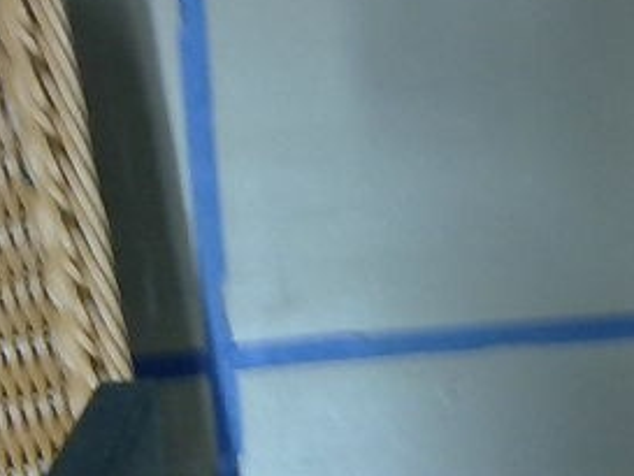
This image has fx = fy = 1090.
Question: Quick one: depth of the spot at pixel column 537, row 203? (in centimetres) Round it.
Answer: 38 centimetres

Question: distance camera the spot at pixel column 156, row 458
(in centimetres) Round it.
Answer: 15 centimetres

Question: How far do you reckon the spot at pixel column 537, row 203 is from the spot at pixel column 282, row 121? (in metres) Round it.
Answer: 0.09 metres

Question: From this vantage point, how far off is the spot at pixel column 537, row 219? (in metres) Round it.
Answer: 0.38 metres

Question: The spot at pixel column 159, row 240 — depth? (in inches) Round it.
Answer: 15 inches

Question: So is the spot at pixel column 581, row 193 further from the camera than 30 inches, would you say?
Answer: no

